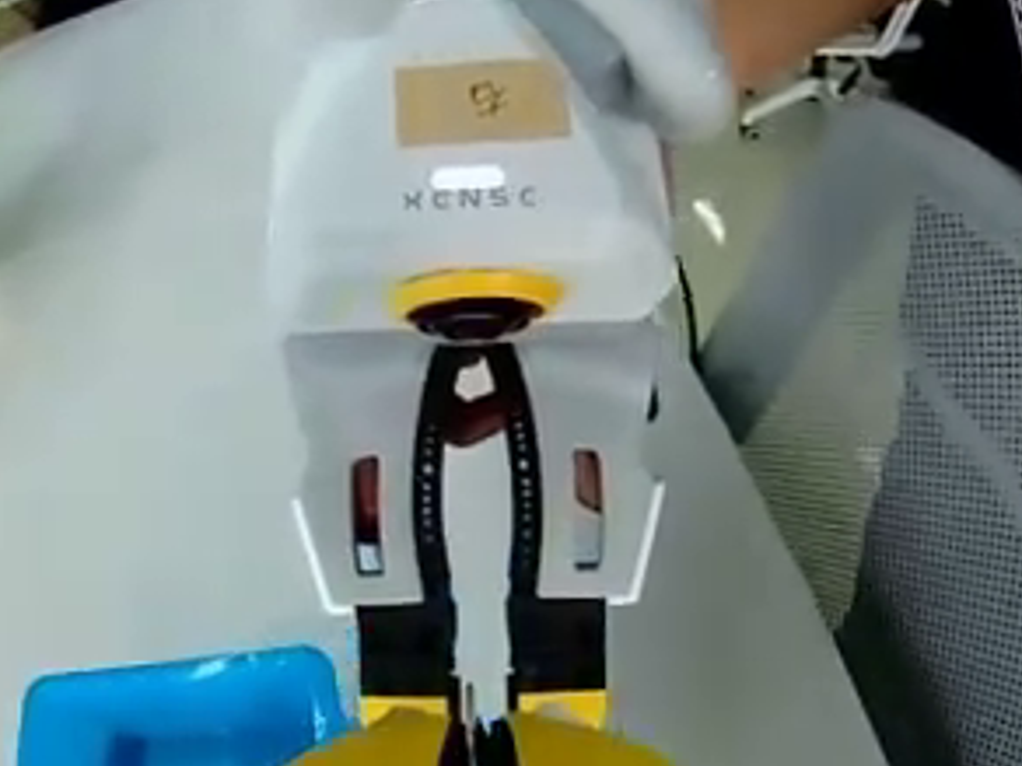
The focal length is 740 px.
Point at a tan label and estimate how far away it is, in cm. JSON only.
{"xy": [484, 106], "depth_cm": 10.2}
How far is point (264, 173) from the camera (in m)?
0.580
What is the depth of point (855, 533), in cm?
30.1
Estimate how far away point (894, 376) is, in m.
0.289
